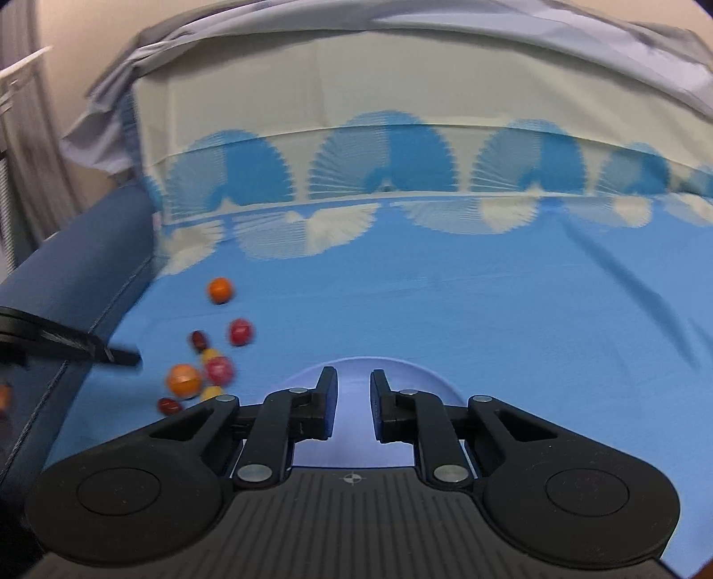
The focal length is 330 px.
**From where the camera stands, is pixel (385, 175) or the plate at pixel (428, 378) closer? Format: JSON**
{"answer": "plate at pixel (428, 378)"}

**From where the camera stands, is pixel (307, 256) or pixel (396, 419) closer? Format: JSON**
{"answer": "pixel (396, 419)"}

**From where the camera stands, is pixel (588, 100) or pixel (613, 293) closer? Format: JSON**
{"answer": "pixel (613, 293)"}

